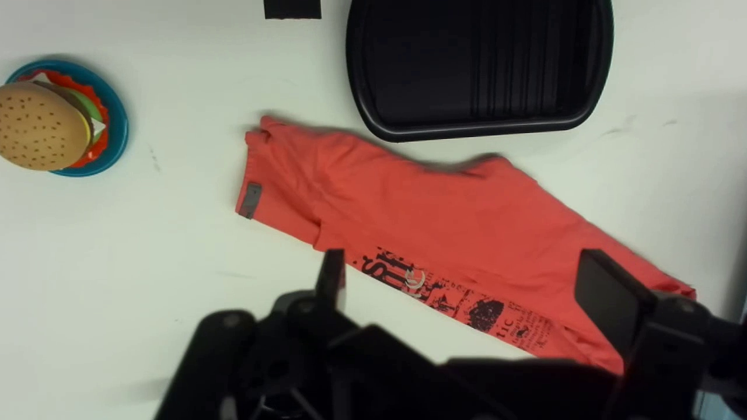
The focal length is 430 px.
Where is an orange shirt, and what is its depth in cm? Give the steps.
Position in the image: (463, 237)
Edge pixels: (426, 304), (499, 157)
Apparent size = sqrt((499 - 426)**2 + (304 - 157)**2) = 164 px
Actual size ~ 17.0 cm
Distance = focal length * actual size / apparent size = 430 * 17.0 / 164 = 44.6 cm
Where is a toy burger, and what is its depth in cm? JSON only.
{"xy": [63, 117], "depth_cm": 32.2}
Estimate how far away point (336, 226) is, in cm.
43.1
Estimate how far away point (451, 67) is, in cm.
40.8
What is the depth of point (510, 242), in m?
0.457
